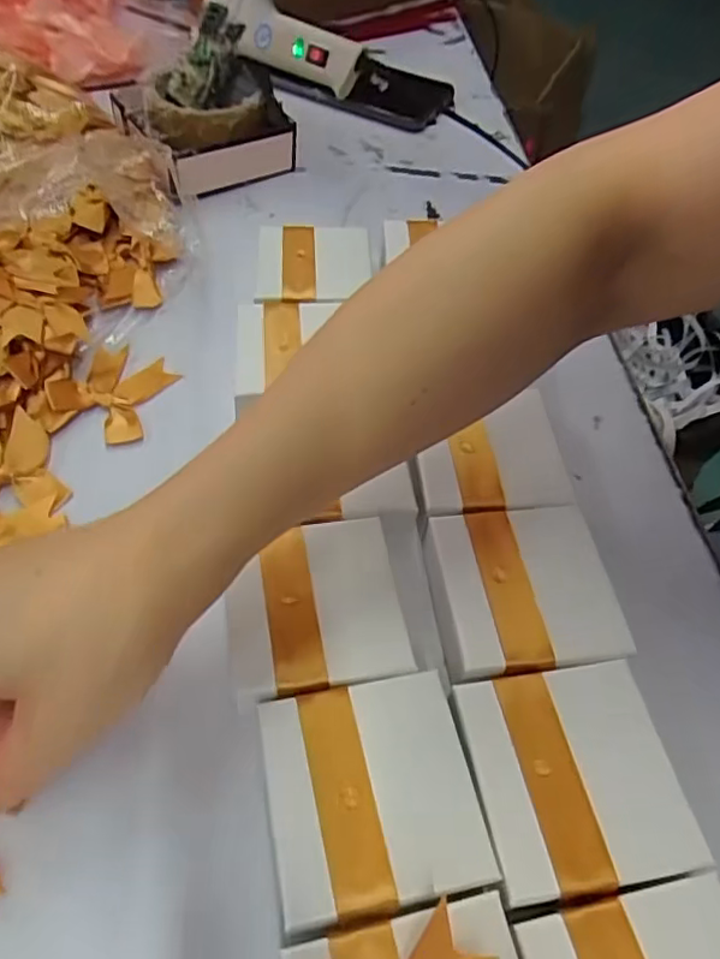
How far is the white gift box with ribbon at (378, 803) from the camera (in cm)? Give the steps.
Opposite edges: (335, 688), (391, 912)
Physical size ≈ 8.3 cm
Size in pixels = √((391 - 335)² + (912 - 688)²) = 231 px
Focal length ≈ 680 px
Distance from the camera = focal length × physical size / size in pixels = 680 × 8.3 / 231 = 24.4 cm
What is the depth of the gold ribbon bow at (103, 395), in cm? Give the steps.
Opposite edges: (45, 383), (175, 382)
Physical size ≈ 7.0 cm
Size in pixels = √((175 - 45)² + (383 - 382)²) = 130 px
Distance from the camera = focal length × physical size / size in pixels = 680 × 7.0 / 130 = 36.6 cm
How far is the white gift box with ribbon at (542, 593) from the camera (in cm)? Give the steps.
Opposite edges: (434, 608), (611, 583)
Physical size ≈ 7.7 cm
Size in pixels = √((611 - 434)² + (608 - 583)²) = 179 px
Distance from the camera = focal length × physical size / size in pixels = 680 × 7.7 / 179 = 29.3 cm
